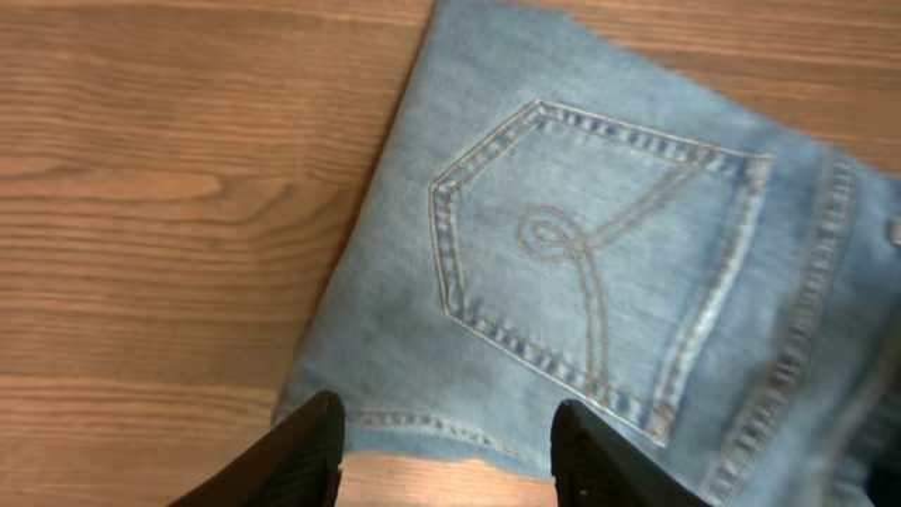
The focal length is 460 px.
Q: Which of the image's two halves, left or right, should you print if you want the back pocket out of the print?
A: left
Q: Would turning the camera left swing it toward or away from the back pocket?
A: away from
